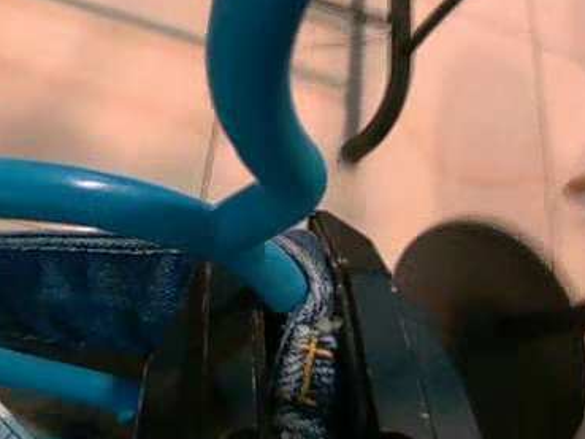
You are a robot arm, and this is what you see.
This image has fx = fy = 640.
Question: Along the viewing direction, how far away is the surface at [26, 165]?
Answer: 6.5 cm

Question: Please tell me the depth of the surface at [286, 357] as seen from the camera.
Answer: 7.3 cm

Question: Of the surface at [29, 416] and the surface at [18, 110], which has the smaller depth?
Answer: the surface at [29, 416]

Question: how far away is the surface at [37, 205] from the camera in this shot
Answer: 6.4 cm

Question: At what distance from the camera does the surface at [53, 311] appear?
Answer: 12.6 cm

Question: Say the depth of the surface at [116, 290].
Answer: 12.0 cm

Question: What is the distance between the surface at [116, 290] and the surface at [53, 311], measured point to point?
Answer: 1.7 cm

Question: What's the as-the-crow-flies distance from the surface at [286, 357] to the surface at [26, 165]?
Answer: 3.5 cm

